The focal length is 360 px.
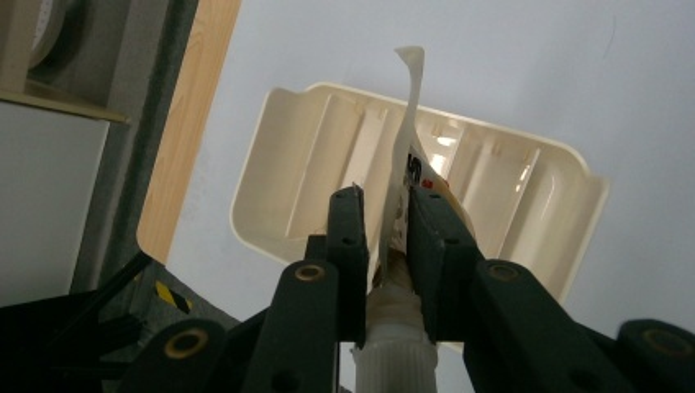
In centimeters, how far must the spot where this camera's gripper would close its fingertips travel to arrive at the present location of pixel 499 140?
19.4

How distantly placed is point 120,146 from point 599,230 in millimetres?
1455

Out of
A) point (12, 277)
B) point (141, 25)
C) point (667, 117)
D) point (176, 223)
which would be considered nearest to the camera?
point (667, 117)

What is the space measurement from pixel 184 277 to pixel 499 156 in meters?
0.369

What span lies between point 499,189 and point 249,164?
200 millimetres

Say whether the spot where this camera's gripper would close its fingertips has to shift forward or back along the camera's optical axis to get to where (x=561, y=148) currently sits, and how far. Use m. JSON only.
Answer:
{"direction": "forward", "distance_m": 0.117}

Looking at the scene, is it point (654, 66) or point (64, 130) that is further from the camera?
point (64, 130)

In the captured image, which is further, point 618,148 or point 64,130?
point 64,130

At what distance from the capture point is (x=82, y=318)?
3.653 ft

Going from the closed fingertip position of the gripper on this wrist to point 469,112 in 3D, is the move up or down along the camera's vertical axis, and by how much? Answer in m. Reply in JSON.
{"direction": "up", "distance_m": 0.079}

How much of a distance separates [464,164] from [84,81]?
1622 mm

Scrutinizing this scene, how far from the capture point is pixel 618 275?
0.259 metres

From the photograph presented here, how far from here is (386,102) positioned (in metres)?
0.281

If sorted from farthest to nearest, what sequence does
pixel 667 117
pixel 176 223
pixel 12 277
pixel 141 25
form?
pixel 141 25 → pixel 12 277 → pixel 176 223 → pixel 667 117

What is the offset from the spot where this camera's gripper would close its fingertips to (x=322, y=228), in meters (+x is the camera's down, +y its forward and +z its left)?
(0.022, 0.224, 0.034)

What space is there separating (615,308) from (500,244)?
3.73 inches

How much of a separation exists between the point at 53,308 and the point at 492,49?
1375 millimetres

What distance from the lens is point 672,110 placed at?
248 mm

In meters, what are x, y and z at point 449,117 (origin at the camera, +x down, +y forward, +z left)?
(-0.058, 0.257, -0.074)

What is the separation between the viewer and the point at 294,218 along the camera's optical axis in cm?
29.9

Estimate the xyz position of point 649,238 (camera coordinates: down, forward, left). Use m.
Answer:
(0.030, 0.253, -0.216)

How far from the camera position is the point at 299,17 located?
363 millimetres

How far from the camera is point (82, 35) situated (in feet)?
4.533

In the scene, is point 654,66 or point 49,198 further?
point 49,198

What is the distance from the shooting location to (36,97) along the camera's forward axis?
41.33 inches

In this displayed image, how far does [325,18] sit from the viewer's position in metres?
0.352

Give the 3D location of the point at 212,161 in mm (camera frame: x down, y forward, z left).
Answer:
(-41, 407, 155)
